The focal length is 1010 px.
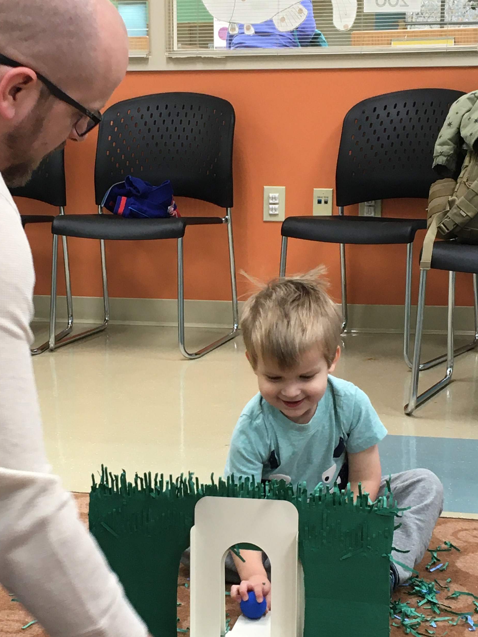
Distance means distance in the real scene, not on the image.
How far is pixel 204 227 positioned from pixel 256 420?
8.41ft

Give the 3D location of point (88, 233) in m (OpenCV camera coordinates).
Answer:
(-0.53, -0.30, 3.53)

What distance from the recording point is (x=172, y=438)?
8.37 ft

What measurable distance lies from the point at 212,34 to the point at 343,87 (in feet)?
1.89

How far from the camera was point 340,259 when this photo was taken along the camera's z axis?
400 cm

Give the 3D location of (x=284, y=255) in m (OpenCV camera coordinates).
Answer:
(0.16, -0.22, 3.54)

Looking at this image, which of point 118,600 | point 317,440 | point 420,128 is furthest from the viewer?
point 420,128

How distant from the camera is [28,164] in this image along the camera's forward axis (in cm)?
104

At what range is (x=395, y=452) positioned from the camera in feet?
7.94

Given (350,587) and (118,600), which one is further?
(350,587)

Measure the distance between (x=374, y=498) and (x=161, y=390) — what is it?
1.46m

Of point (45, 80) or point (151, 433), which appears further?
point (151, 433)

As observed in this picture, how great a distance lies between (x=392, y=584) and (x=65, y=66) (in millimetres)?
1021

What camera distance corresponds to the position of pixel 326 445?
1.68 metres

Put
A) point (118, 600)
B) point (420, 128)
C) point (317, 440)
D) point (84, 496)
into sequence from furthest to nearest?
point (420, 128) > point (84, 496) > point (317, 440) > point (118, 600)

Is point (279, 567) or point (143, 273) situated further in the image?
point (143, 273)

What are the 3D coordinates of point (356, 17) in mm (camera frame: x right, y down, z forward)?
(443, -1141, 3926)

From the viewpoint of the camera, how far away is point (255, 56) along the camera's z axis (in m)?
4.01

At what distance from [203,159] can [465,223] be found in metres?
1.22

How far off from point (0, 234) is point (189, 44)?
11.3ft

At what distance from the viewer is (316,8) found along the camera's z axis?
3.96 metres

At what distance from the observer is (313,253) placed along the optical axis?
159 inches

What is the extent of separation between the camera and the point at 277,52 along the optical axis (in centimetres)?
397
